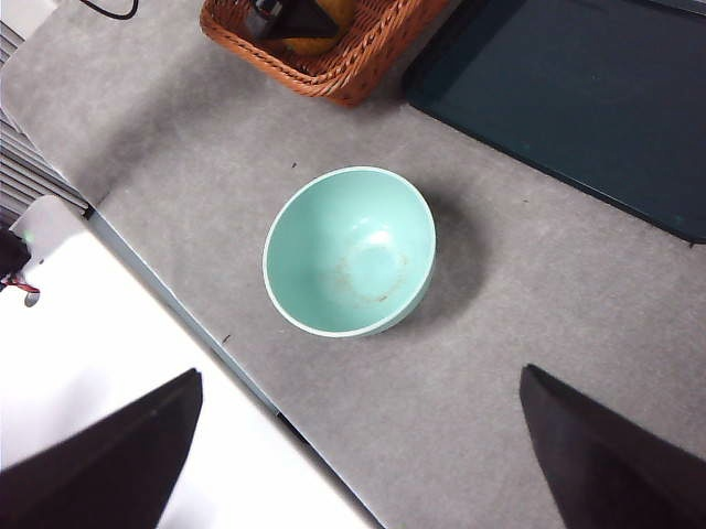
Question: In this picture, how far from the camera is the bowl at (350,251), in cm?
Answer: 38.2cm

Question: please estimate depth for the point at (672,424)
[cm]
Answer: 27.8cm

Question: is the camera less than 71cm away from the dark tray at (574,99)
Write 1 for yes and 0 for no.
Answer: 1

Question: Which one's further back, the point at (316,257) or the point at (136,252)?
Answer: the point at (136,252)

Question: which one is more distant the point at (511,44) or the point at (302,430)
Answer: the point at (511,44)

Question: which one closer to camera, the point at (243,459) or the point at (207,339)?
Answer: the point at (243,459)

